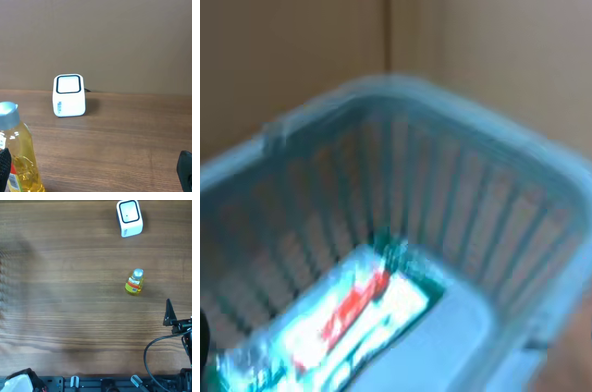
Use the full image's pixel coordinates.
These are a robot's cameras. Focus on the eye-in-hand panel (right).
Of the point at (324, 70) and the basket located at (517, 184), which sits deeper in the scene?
point at (324, 70)
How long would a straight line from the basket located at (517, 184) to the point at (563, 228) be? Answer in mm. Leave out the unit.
61
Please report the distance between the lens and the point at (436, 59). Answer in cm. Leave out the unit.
64.6
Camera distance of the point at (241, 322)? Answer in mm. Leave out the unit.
417
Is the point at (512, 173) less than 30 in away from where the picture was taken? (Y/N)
Y
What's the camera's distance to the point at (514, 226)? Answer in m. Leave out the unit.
0.379
